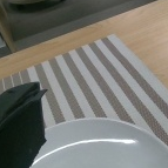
- How far from the camera would you say the spot at pixel (x=65, y=26) is?
(A) 1.68 metres
(B) 3.50 metres
(C) 0.39 metres
(D) 0.81 metres
- (A)
- The spot at pixel (x=62, y=103): more than 0.56 metres from the lens or not?
(A) No
(B) Yes
- (A)
- The spot at pixel (x=75, y=121) further away than the spot at pixel (x=102, y=8)?
(A) Yes
(B) No
- (B)
- Is the spot at pixel (x=38, y=160) more remote from the camera than the spot at pixel (x=73, y=6)?
(A) No
(B) Yes
- (A)
- What is the true 3D distance from the spot at pixel (x=38, y=160) to the spot at pixel (x=62, y=103)?
(A) 0.04 metres
(B) 0.02 metres
(C) 0.18 metres
(D) 0.08 metres
- (D)
- What distance is there between the spot at pixel (x=73, y=6) and the spot at pixel (x=59, y=11)?
(A) 0.20 metres
(B) 0.03 metres
(C) 0.06 metres
(D) 0.11 metres
- (D)
